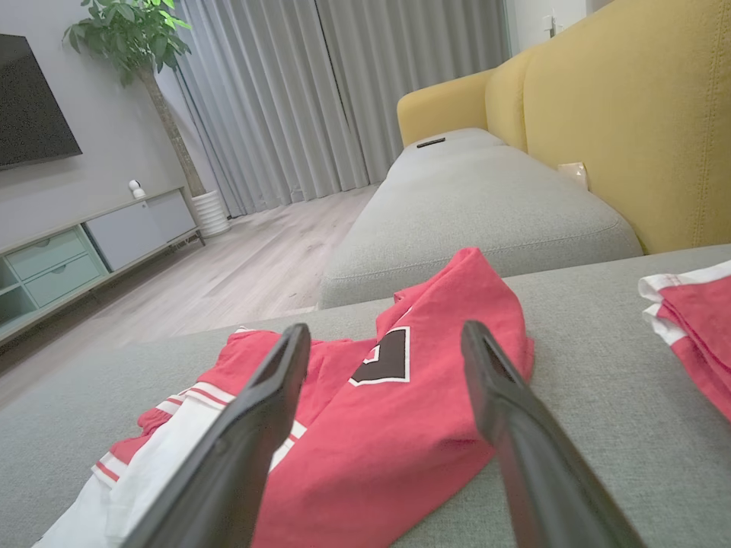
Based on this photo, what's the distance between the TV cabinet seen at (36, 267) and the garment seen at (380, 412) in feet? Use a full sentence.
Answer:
The actual distance between the TV cabinet seen at (36, 267) and the garment seen at (380, 412) is close to 7.9 ft.
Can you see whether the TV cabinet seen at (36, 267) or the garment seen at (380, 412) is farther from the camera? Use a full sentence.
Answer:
In this photo, of the TV cabinet seen at (36, 267) and the garment seen at (380, 412), the more distant one is the TV cabinet.
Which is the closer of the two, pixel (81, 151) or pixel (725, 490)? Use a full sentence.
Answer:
Of pixel (81, 151) and pixel (725, 490), the lower depth value goes to pixel (725, 490).
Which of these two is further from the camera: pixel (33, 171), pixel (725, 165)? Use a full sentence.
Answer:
For pixel (33, 171) versus pixel (725, 165), the deeper object is pixel (33, 171).
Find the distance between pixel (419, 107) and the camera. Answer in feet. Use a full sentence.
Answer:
The distance between the lens and pixel (419, 107) is 8.9 ft.
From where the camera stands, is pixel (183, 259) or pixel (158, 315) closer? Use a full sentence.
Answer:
Of pixel (183, 259) and pixel (158, 315), the camera is closer to pixel (158, 315).
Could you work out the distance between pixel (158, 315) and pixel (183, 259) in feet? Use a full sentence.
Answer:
The distance from pixel (158, 315) to pixel (183, 259) is 3.8 ft.
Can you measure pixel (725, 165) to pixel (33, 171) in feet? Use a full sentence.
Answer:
The straight-line distance between pixel (725, 165) and pixel (33, 171) is 10.2 ft.
